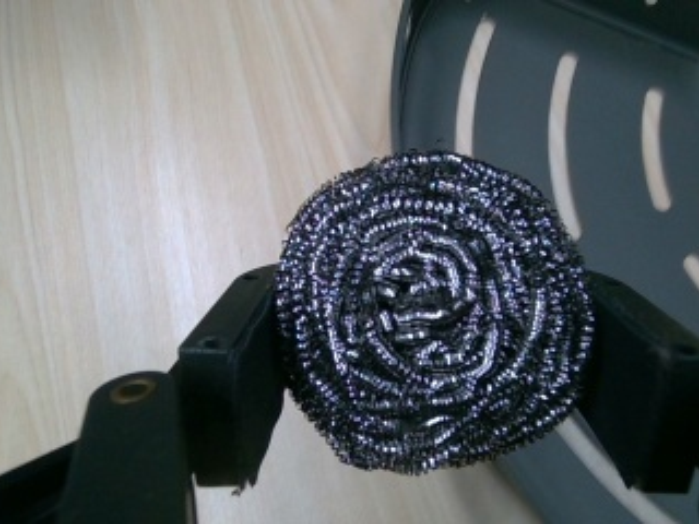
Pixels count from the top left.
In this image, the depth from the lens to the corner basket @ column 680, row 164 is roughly 19.1 cm.
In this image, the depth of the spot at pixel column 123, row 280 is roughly 20.2 cm.
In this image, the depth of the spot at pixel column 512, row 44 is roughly 21.1 cm.
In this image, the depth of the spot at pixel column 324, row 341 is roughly 6.7 cm.
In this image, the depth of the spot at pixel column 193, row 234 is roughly 20.5 cm.
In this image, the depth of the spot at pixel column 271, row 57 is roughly 22.1 cm.
